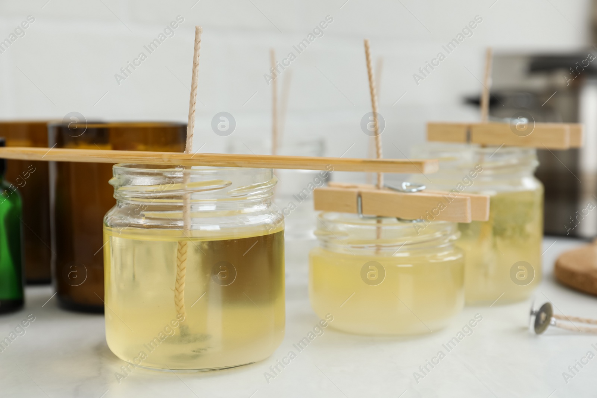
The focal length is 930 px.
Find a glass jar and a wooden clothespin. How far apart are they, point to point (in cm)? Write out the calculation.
Glass jar: at (193, 268), depth ≈ 34.9 cm
Wooden clothespin: at (402, 201), depth ≈ 38.2 cm
Difference in the image plane ≈ 8.5 cm
Depth difference = 38.2 - 34.9 = 3.3 cm
Distance = sqrt(difference in the image plane^2 + depth difference^2) = sqrt(8.5^2 + 3.3^2) = 9.1 cm
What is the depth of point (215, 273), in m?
0.349
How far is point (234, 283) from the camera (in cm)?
35.2
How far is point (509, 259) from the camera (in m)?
0.441
